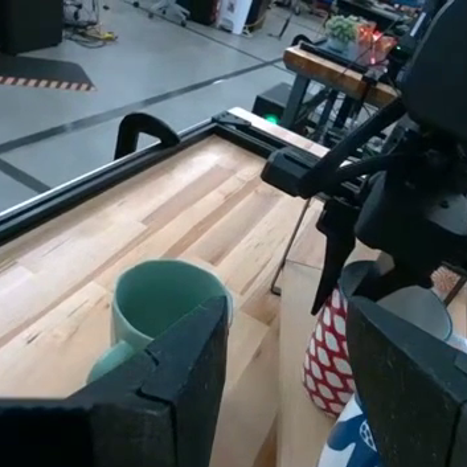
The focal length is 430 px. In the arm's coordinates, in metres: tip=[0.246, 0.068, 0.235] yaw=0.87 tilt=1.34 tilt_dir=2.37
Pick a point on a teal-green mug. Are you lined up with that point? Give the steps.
Teal-green mug: pixel (164, 286)
Spot straight below the gripper: below the picture
Error right in the picture ≈ -0.038 m
Error up in the picture ≈ 0.193 m
Picture right, in the arm's axes = (cos(yaw), sin(yaw)) = (cos(0.87), sin(0.87)) = (0.645, 0.764)
Picture up, in the arm's axes = (-sin(yaw), cos(yaw)) = (-0.764, 0.645)
Move = error right * picture right + error up * picture up = -0.038 * (0.645, 0.764) + 0.193 * (-0.764, 0.645) = (-0.172, 0.095) m
New position = tip + move = (0.246, 0.068) + (-0.172, 0.095) = (0.074, 0.163) m
Distance to move = sqrt((-0.172)^2 + 0.095^2) = 0.196 m
Lined up (within 0.02 m)? 0.196 >= 0.02, so no
